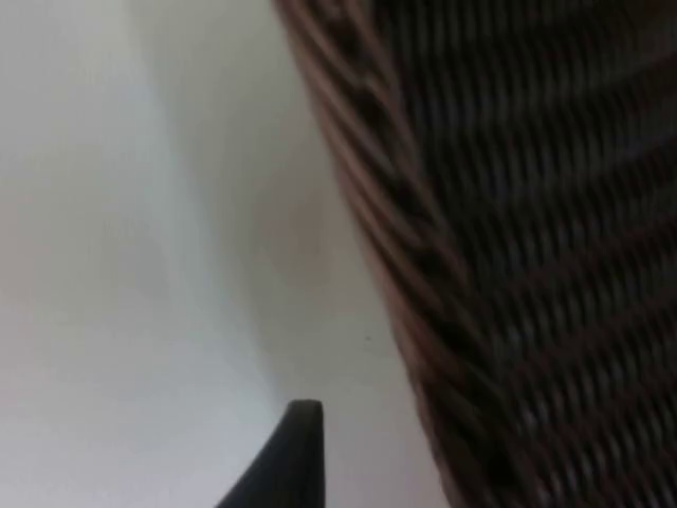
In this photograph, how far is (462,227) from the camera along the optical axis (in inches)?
7.25

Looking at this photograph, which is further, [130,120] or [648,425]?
[648,425]

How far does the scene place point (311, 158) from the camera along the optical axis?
0.571 ft

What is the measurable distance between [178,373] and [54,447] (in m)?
0.031

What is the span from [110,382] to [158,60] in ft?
0.257

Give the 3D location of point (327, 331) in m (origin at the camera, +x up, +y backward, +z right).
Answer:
(-0.018, -0.176, -0.004)

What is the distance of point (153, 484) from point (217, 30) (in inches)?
4.46

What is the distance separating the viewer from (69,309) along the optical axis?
0.151 m

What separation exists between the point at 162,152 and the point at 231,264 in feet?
0.105

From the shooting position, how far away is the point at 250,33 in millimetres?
168

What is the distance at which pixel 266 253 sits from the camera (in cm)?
16.9

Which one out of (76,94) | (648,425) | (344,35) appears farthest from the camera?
(648,425)

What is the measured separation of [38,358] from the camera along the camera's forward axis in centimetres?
14.9

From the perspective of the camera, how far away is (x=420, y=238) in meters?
0.182

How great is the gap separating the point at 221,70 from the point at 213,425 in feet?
0.295

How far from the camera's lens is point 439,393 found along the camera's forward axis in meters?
0.187

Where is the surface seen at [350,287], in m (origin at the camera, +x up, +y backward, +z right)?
(-0.006, -0.178, 0.002)

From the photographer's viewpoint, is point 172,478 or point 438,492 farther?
point 438,492

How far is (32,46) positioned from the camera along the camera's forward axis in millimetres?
149

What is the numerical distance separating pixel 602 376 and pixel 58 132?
16.9 centimetres

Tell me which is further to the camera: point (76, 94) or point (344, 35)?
point (344, 35)

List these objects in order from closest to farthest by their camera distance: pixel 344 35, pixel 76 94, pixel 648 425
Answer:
pixel 76 94 < pixel 344 35 < pixel 648 425

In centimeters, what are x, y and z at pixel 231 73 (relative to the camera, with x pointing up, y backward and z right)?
(4.9, -16.6, -2.8)
